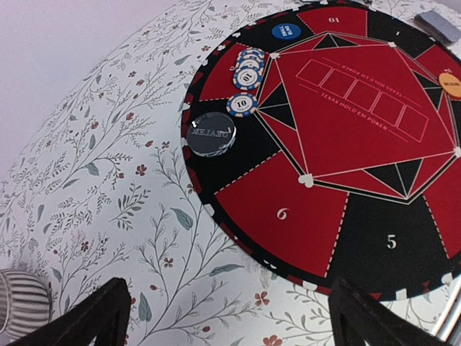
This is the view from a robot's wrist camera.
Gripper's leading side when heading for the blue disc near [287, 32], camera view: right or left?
Right.
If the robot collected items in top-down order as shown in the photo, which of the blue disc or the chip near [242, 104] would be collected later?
The chip.
